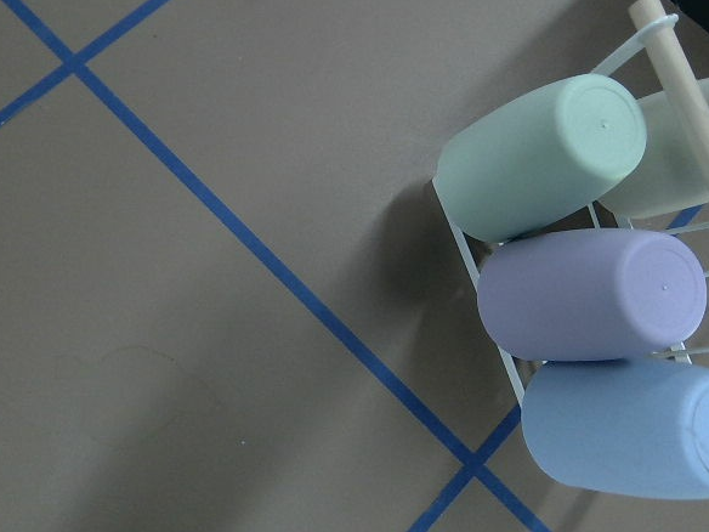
Operator: If I'm looking through this camera, how far away is the point at x=542, y=441?
[1] 163 millimeters [2] 84 millimeters [3] 318 millimeters [4] 43 millimeters
Robot: [3] 318 millimeters
Operator: How far from the camera would you say the point at x=692, y=259 is?
[1] 462 millimeters [2] 264 millimeters [3] 151 millimeters [4] 86 millimeters
Robot: [2] 264 millimeters
Operator: So how far away from us is the point at x=308, y=187 in this picture?
[1] 763 millimeters [2] 214 millimeters [3] 404 millimeters
Robot: [3] 404 millimeters
Operator: Please compute the straight-line distance between the point at x=692, y=259 and the point at x=308, y=187.
[1] 244 millimeters [2] 490 millimeters [3] 346 millimeters
Robot: [1] 244 millimeters
Operator: What's the distance to the point at x=130, y=361 from the camera position?
[1] 761 millimeters [2] 369 millimeters
Robot: [2] 369 millimeters
Operator: Give the depth of the point at x=665, y=509 relative to the camera.
[1] 567 millimeters [2] 398 millimeters
Robot: [2] 398 millimeters
Operator: From the camera, how far is the point at x=395, y=374?
[1] 758 millimeters [2] 103 millimeters [3] 390 millimeters [4] 201 millimeters
Robot: [3] 390 millimeters
